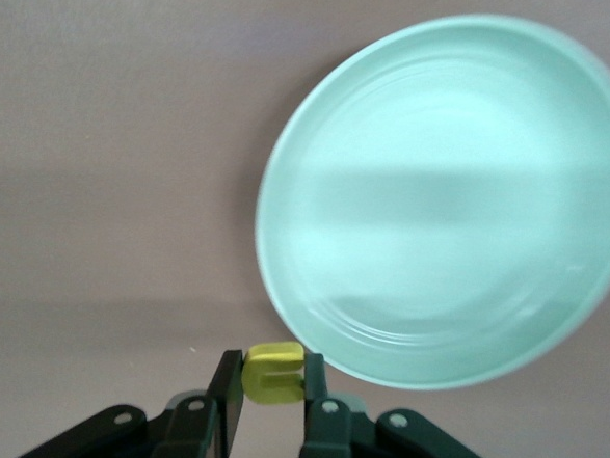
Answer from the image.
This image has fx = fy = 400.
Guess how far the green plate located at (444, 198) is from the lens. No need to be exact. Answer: 23 centimetres.
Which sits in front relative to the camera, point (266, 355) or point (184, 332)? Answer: Point (266, 355).
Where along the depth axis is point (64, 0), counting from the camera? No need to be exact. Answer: 19 centimetres.
